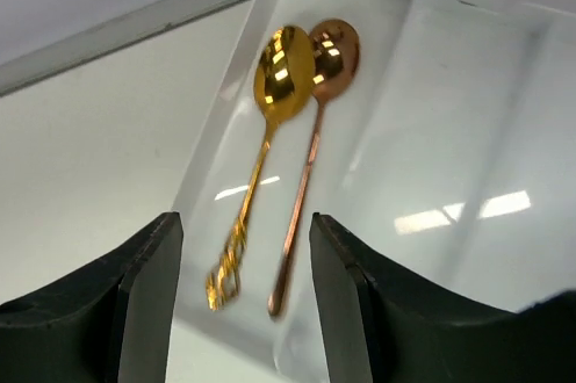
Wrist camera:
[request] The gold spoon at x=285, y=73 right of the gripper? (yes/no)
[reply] Yes
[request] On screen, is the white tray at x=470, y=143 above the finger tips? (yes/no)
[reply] Yes
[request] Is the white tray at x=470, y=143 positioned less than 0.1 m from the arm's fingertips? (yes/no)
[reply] No
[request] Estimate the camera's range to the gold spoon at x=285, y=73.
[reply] Approx. 0.304 m
